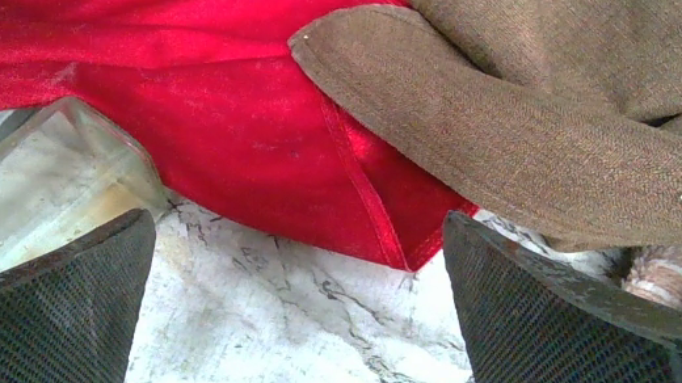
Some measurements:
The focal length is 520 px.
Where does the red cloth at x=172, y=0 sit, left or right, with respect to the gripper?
left
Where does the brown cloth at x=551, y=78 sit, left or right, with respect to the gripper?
right
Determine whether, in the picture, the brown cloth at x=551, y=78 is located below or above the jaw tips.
Above.
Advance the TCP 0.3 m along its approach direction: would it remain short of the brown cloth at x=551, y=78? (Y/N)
N.
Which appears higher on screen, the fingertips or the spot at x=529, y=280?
The fingertips.
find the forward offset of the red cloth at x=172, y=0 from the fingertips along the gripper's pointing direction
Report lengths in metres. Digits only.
0.186
